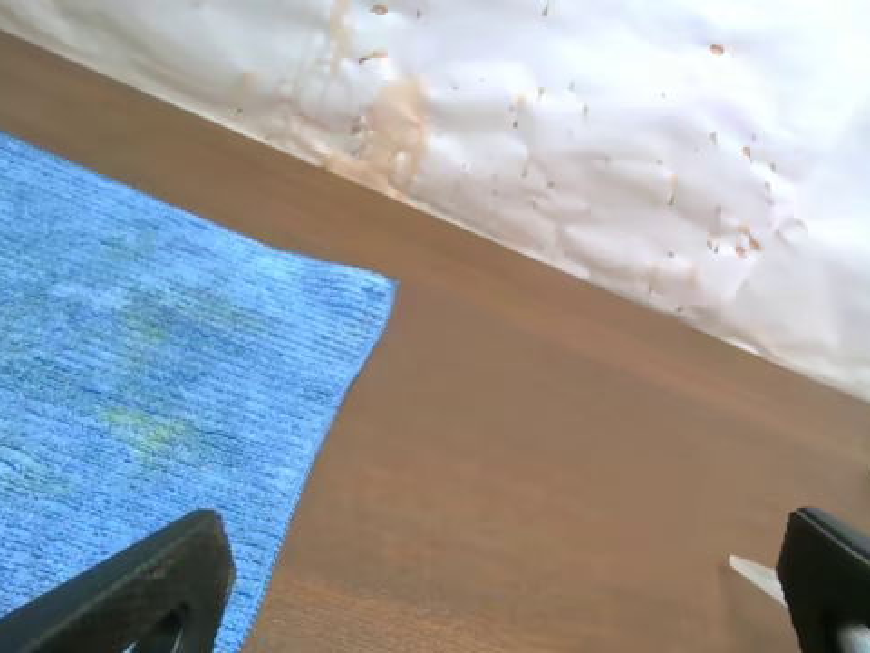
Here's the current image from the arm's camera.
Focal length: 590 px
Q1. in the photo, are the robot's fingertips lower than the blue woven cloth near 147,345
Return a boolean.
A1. True.

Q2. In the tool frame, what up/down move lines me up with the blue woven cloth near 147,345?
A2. Down by 7.5 cm.

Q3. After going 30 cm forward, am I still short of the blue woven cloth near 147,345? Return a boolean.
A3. False

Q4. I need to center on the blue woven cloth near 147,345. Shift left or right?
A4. Left.

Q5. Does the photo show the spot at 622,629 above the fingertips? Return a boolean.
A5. False.

